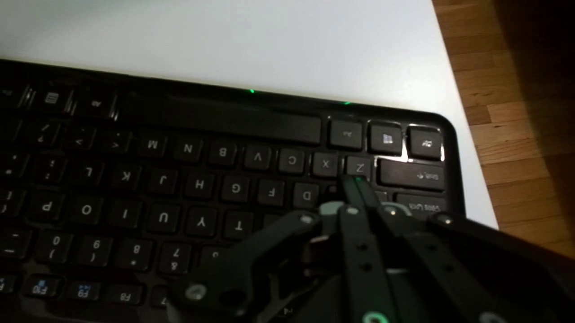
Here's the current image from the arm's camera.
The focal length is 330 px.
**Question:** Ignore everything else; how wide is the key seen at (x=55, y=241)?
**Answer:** Something like 1.5 cm.

